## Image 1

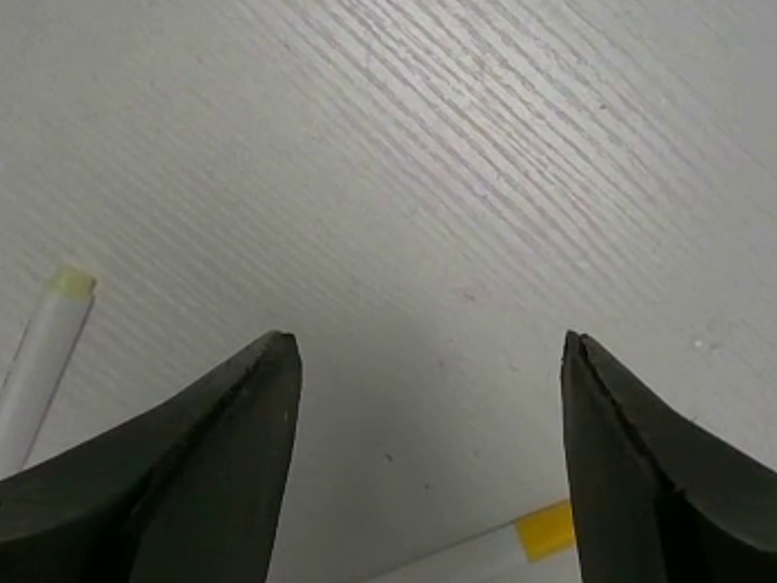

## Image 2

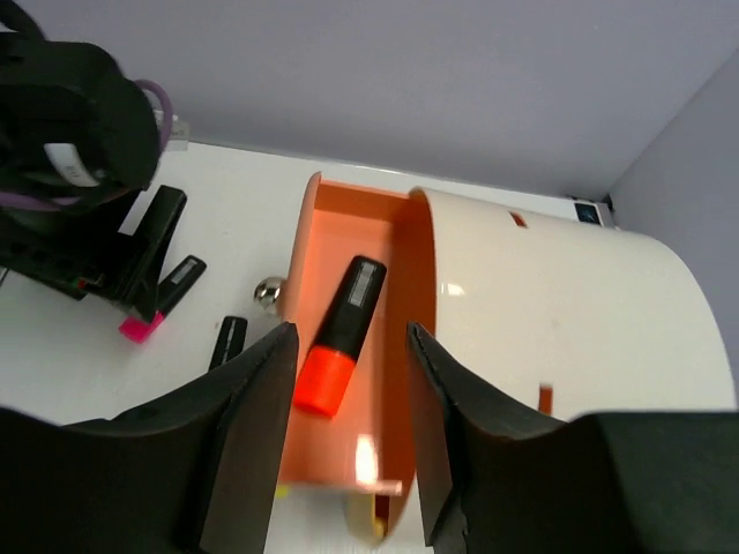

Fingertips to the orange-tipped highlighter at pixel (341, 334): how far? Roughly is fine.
0.11m
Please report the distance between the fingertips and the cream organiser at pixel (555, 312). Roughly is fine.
0.13m
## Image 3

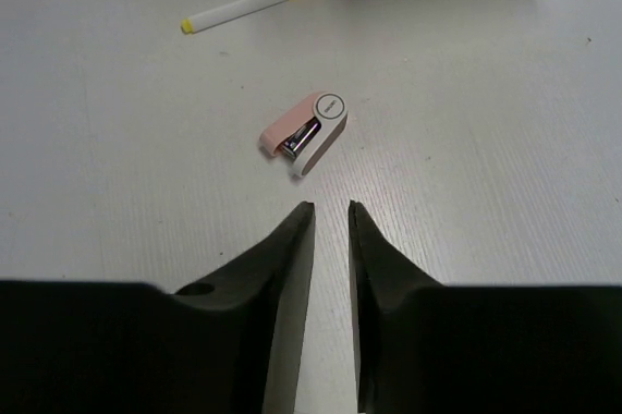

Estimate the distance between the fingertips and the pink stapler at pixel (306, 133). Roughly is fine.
0.17m
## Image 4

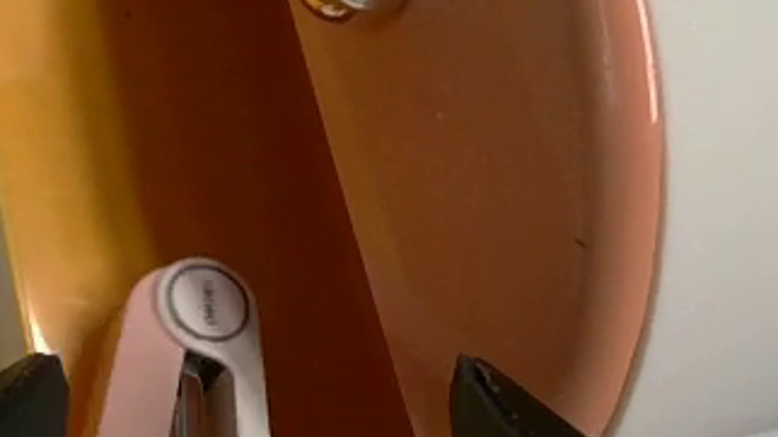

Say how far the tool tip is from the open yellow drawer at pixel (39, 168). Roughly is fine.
0.12m
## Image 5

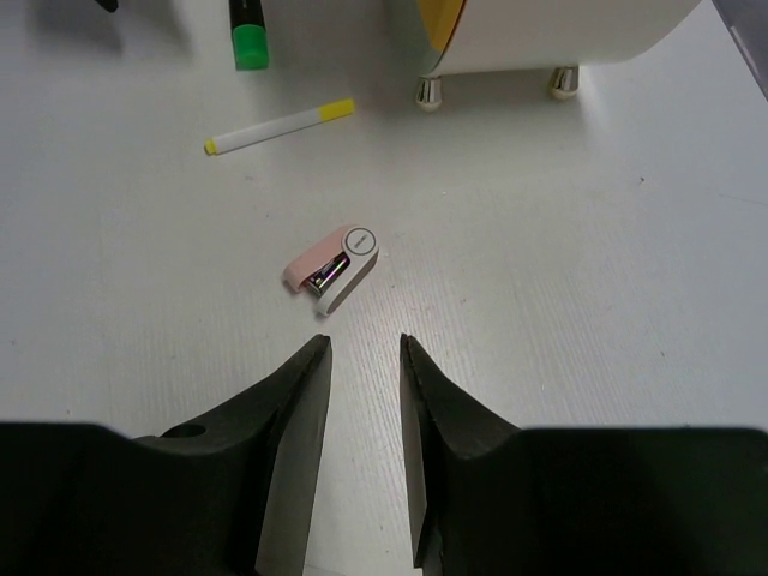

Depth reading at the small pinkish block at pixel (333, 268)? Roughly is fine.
0.32m
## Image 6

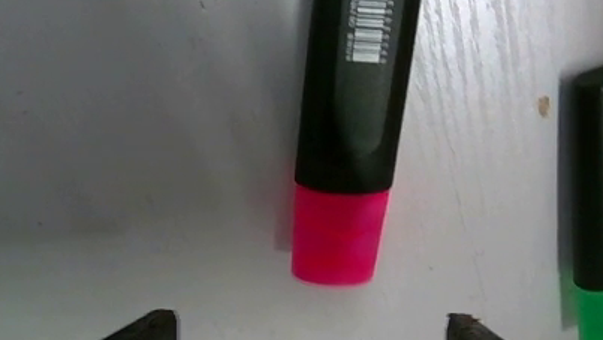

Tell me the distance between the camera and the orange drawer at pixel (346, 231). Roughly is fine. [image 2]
0.32m
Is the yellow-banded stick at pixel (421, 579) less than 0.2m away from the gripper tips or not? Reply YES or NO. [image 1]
YES
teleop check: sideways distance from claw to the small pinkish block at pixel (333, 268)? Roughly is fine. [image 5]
0.03m to the left
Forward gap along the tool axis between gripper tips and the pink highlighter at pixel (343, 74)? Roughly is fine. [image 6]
0.04m
